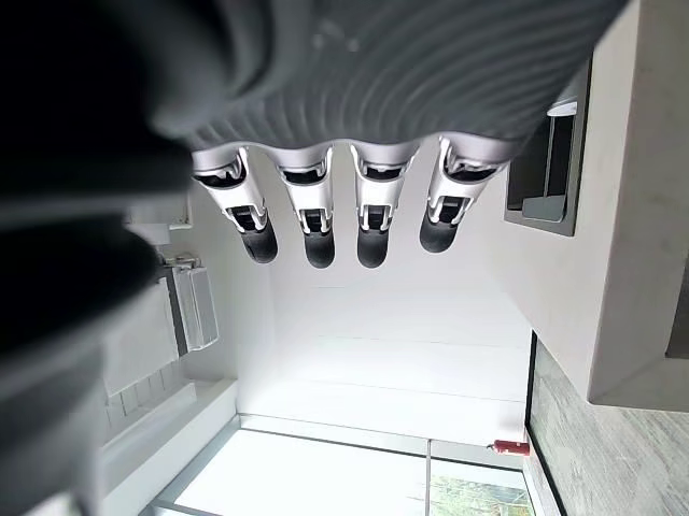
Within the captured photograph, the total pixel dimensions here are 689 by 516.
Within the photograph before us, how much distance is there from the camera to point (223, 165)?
0.342 ft

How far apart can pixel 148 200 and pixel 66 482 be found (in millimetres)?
54

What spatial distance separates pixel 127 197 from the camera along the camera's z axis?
0.204 ft

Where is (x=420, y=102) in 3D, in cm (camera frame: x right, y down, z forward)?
(1.9, -3.6, 7.1)

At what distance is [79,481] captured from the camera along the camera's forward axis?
0.07m

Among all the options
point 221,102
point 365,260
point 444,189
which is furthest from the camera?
point 365,260

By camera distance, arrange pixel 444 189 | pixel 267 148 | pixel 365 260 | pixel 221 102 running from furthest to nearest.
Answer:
pixel 365 260, pixel 444 189, pixel 267 148, pixel 221 102

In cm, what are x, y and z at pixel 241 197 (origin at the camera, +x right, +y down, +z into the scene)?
(-3.3, -3.0, 12.9)

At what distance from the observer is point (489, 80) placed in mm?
67

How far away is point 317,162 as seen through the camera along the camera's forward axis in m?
0.10

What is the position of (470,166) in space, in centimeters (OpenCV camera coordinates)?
(4.0, -3.1, 9.6)

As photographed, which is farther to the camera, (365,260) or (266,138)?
(365,260)

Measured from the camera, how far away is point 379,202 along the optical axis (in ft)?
0.45

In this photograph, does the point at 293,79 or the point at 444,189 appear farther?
the point at 444,189

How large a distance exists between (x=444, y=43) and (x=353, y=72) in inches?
0.68

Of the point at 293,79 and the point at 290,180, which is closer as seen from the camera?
the point at 293,79

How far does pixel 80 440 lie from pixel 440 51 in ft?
0.32

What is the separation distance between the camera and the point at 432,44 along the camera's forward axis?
60 millimetres

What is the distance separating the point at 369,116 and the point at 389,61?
1.1 cm

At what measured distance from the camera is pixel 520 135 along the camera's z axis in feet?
0.26

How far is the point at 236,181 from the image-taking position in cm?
11.9

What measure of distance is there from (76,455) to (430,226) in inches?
5.36
